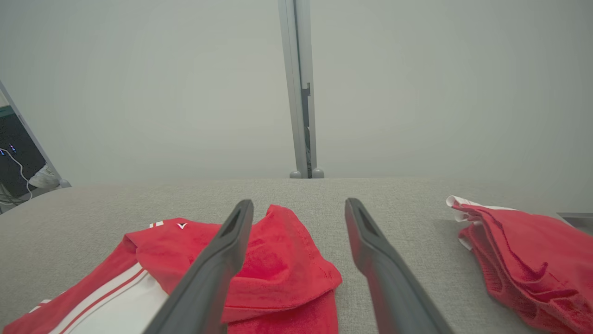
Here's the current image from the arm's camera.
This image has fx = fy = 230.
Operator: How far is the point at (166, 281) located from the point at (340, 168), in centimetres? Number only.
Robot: 62.9
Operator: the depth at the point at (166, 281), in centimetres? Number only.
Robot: 18.9
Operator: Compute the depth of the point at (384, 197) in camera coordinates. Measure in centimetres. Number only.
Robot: 36.6
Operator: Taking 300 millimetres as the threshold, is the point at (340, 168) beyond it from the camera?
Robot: Yep.
